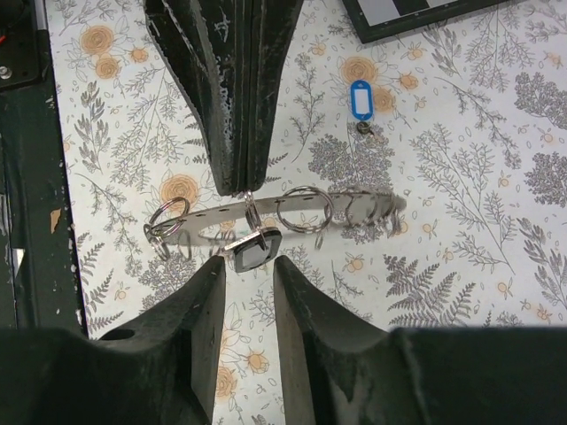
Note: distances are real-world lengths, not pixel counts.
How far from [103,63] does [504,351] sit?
1.591ft

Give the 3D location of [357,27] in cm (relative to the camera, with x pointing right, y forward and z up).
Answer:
(8.1, 43.1, 20.5)

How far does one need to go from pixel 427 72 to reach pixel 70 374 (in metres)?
0.47

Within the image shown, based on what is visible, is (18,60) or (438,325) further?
(18,60)

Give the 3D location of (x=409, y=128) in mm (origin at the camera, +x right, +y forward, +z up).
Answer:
(133, 421, 89)

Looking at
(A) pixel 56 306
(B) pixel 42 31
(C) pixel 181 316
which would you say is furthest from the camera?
(B) pixel 42 31

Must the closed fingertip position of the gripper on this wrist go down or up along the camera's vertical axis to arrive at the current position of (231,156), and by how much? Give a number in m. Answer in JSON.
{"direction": "up", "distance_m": 0.038}

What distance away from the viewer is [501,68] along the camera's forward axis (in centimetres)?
44.4

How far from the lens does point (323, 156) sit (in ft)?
1.34

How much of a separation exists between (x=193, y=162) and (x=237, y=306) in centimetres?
15.6

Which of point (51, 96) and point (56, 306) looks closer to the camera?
point (56, 306)

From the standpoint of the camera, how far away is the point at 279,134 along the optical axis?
0.41m

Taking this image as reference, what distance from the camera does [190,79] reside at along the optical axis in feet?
0.46

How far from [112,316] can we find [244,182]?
29.4 centimetres

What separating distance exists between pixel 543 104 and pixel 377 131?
0.602 ft

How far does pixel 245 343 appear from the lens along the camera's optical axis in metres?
0.36

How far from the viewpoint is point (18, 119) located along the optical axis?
1.310 feet

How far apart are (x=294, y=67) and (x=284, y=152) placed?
0.338 ft

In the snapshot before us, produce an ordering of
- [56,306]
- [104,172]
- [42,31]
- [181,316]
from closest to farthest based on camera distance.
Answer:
[181,316]
[56,306]
[104,172]
[42,31]

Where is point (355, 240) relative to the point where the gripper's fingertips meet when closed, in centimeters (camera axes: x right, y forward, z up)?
(8.4, 23.9, -0.8)

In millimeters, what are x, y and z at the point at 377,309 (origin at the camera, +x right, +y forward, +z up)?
(89, 372, -93)

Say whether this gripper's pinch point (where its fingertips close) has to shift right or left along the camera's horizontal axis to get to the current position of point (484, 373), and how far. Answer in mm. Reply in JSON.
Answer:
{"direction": "right", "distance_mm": 30}

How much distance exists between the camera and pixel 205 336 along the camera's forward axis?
0.09 meters

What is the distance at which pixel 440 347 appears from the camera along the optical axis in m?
0.03

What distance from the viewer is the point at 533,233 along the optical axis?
0.40 m

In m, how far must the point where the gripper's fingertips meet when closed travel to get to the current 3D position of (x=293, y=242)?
0.24

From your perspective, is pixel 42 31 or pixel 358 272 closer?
pixel 358 272
